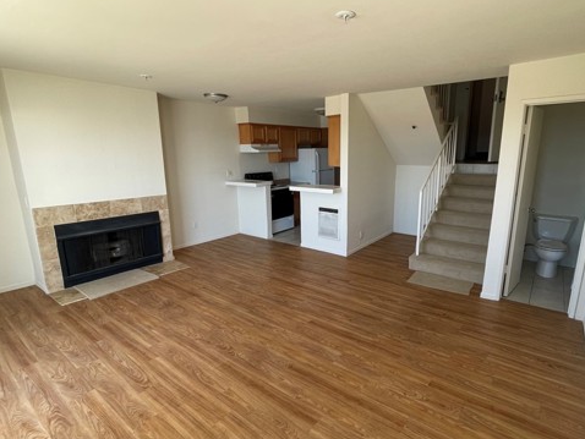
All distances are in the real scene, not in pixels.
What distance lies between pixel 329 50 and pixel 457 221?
10.3ft

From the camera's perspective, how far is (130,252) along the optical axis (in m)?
4.58

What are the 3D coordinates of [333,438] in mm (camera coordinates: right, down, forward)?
(249, 1290, 1806)

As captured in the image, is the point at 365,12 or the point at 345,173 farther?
the point at 345,173

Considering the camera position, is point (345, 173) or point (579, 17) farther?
point (345, 173)

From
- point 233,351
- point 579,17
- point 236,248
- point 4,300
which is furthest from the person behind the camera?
point 236,248

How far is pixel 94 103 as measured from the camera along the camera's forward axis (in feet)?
13.2

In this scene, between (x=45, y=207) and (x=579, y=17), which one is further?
(x=45, y=207)

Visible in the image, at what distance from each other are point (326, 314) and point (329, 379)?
926 mm

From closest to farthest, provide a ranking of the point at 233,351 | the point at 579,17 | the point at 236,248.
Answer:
1. the point at 579,17
2. the point at 233,351
3. the point at 236,248

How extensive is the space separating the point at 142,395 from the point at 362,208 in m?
3.90

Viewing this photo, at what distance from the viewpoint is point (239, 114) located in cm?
591

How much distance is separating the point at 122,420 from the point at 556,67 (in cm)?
435

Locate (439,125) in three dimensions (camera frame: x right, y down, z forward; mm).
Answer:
(2237, -1412, 4585)

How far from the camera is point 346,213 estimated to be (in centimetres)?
473

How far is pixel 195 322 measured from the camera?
315 cm

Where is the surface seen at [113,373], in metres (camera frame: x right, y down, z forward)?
(-1.36, 1.18, 2.47)

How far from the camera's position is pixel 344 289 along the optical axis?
3.73 meters

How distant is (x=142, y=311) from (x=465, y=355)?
315 centimetres

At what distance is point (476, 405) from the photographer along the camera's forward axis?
197cm

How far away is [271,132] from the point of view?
6.12m

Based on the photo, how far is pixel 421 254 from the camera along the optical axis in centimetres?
427

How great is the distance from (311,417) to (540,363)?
1858 mm
